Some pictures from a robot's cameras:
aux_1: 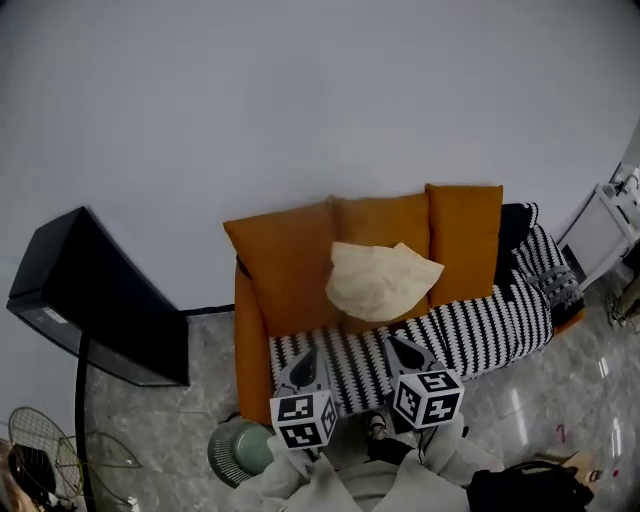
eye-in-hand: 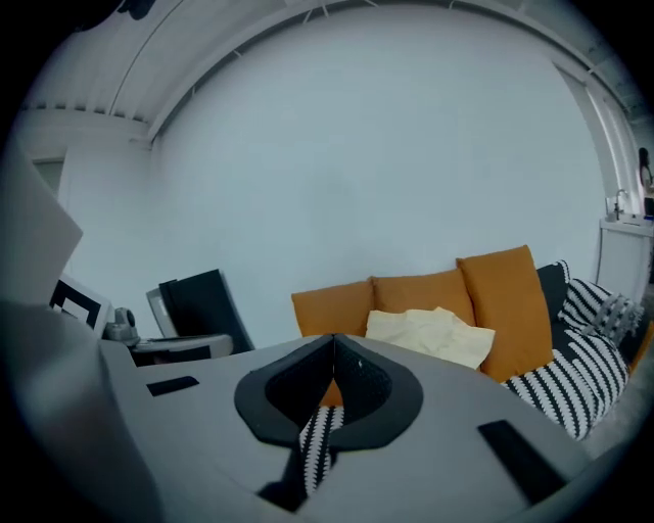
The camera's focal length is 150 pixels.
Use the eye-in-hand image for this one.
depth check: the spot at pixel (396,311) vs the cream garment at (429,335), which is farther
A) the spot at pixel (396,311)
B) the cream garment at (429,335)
A)
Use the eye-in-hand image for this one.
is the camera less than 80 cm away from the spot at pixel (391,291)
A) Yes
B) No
A)
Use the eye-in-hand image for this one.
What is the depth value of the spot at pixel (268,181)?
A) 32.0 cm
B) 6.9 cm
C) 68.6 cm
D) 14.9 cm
C)
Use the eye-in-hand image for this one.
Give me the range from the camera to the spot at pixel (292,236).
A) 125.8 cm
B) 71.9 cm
B)
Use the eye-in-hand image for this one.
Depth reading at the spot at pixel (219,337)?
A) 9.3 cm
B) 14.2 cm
B)
